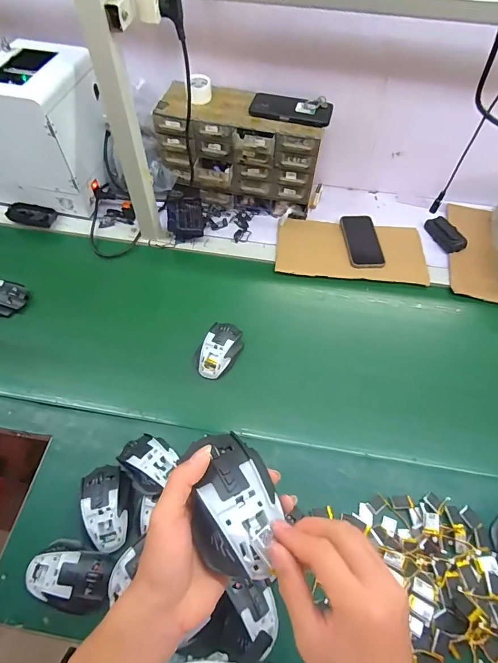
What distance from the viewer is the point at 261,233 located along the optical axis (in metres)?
0.89

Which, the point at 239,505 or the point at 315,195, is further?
the point at 315,195

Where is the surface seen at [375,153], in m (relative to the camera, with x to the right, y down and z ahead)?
(0.312, -0.439, 0.916)

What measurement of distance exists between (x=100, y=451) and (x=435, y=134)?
954 mm

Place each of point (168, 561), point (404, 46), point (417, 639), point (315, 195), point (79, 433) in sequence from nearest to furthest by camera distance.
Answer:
point (168, 561), point (417, 639), point (79, 433), point (404, 46), point (315, 195)

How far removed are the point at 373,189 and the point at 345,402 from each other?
1.888 ft

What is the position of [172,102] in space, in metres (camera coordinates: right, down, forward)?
(-0.166, -0.498, 0.808)

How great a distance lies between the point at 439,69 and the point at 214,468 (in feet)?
2.81

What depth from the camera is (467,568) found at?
53.4 centimetres

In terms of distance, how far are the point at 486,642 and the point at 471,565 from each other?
3.42 inches

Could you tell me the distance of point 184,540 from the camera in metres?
0.28

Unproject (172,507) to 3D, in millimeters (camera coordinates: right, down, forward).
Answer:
(-57, 131, 278)

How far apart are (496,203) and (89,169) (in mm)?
978

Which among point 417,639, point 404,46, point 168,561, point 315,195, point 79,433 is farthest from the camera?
point 315,195

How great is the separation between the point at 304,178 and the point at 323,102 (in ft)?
0.48

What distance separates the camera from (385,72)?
2.518ft

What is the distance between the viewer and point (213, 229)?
2.915 ft

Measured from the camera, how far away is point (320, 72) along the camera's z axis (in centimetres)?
79.7

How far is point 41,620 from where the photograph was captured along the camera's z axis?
507 millimetres

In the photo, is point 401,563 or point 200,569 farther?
point 401,563

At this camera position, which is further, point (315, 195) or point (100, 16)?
point (315, 195)

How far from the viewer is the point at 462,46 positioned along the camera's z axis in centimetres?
67.7

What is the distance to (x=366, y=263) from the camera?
0.84 m
